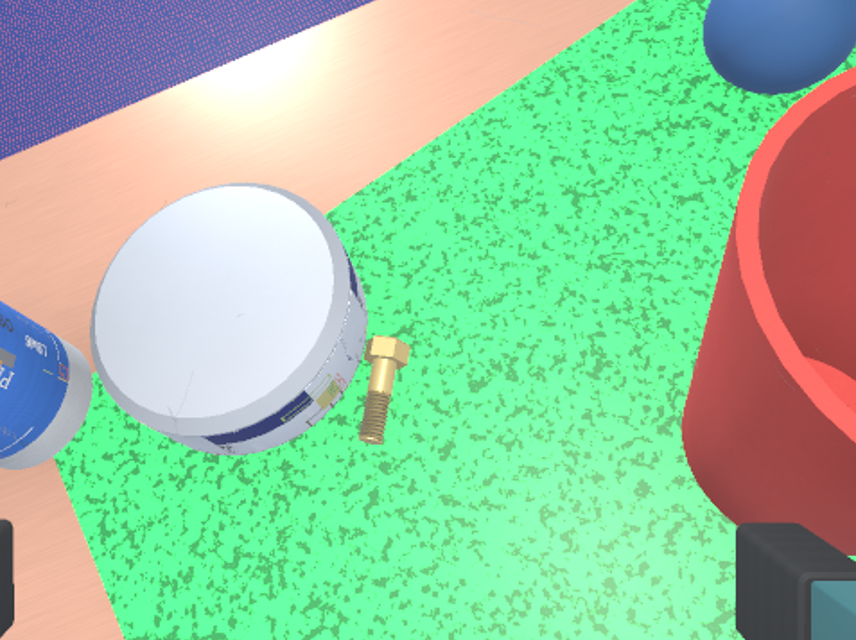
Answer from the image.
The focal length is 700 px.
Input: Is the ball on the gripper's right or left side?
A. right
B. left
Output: A
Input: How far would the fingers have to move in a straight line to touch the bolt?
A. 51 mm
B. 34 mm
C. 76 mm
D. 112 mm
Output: D
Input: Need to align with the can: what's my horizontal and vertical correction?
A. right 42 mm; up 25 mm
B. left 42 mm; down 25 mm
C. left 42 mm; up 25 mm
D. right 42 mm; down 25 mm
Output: C
